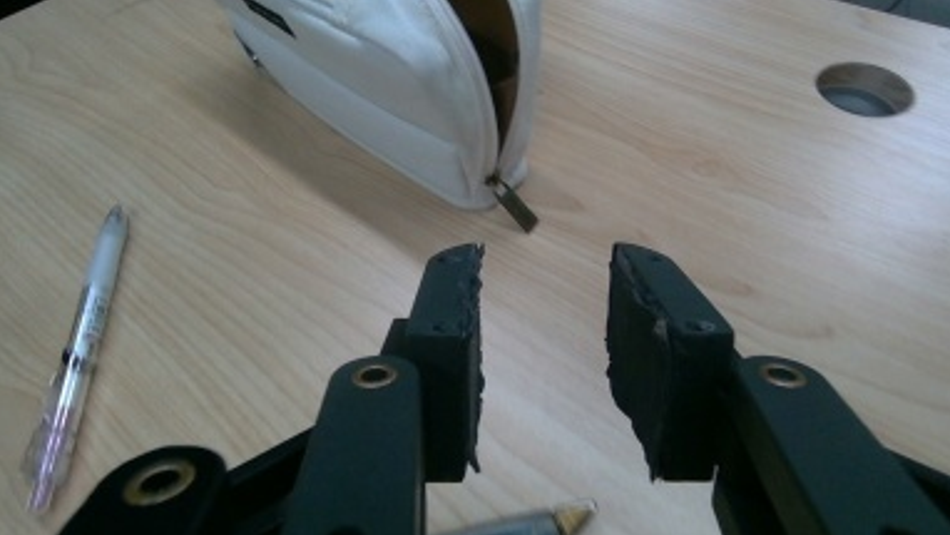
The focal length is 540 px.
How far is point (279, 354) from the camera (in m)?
0.226
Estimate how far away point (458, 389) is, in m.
0.076
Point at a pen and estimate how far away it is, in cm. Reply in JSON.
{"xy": [46, 461], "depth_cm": 20.3}
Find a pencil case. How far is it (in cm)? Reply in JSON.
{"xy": [394, 38], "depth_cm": 19.6}
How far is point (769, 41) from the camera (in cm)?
33.2
